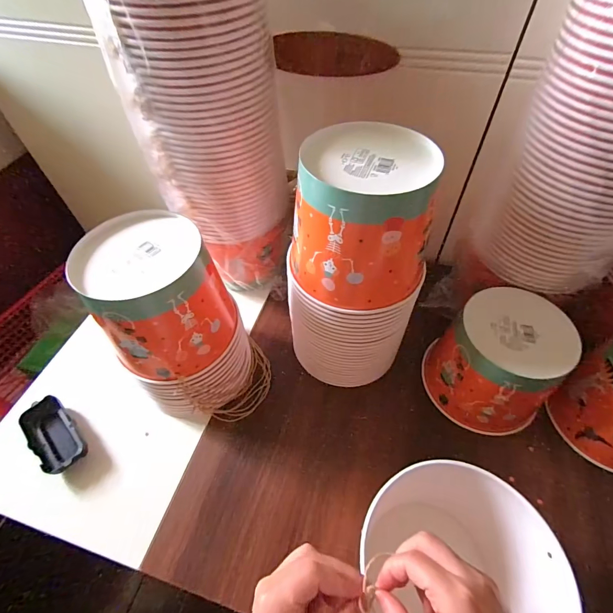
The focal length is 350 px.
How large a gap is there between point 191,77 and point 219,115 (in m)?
0.043

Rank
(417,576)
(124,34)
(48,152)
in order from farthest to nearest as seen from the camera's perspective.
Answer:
(48,152)
(124,34)
(417,576)

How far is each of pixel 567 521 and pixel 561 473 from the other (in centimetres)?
5.3

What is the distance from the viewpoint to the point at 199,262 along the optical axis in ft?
1.198

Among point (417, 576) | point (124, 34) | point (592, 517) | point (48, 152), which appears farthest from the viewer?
point (48, 152)

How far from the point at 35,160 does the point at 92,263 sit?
798mm

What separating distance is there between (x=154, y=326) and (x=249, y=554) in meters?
0.282

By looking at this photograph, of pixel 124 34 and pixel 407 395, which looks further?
pixel 407 395

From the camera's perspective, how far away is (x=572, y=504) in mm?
432

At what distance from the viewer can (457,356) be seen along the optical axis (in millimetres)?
441

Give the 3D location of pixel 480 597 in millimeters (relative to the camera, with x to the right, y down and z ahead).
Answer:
(111, 186, 224)

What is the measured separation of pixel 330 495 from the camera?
1.427 feet

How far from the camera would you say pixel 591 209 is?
0.363 metres

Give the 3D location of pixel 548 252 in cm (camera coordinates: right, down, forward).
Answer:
(28.9, -6.5, 41.8)

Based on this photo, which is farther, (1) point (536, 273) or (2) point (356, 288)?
(1) point (536, 273)

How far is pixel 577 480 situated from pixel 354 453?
278 millimetres

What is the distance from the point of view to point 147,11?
309 mm

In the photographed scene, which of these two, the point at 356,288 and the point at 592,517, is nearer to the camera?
the point at 356,288

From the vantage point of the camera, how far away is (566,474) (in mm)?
446

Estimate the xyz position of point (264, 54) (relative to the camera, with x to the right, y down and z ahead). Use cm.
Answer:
(-4.5, -27.2, 37.8)

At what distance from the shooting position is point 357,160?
1.103 ft

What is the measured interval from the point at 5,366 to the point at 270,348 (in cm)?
81.6

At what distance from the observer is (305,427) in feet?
1.609
